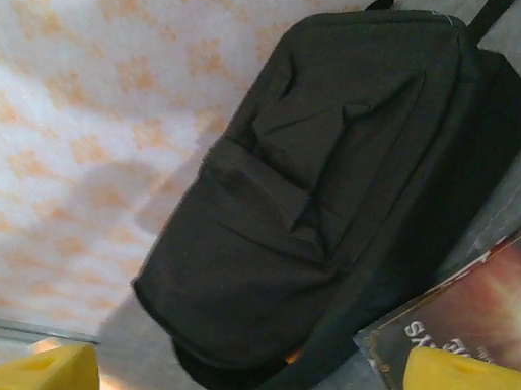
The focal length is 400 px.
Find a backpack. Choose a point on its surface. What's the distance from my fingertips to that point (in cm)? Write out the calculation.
Where the fingertips would meet: pixel (253, 365), depth ≈ 9.3 cm
Backpack: pixel (328, 189), depth ≈ 36.1 cm
Ahead = object depth - fingertip depth = 36.1 - 9.3 = 26.8 cm
Right of the fingertips ≈ 7.0 cm
Down from the fingertips ≈ -5.9 cm
Straight-line distance = √(ahead² + right² + down²) = √(26.8² + 7.0² + (-5.9)²) = 28.3 cm
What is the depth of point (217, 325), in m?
0.410
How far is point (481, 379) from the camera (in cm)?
7.3
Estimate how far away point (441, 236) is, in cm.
32.1
